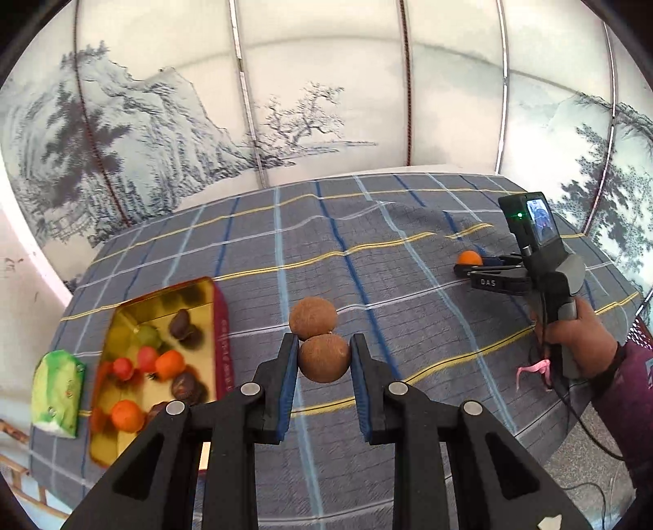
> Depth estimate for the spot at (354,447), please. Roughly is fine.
19 centimetres
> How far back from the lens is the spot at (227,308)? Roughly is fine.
32 centimetres
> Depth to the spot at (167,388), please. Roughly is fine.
24 centimetres
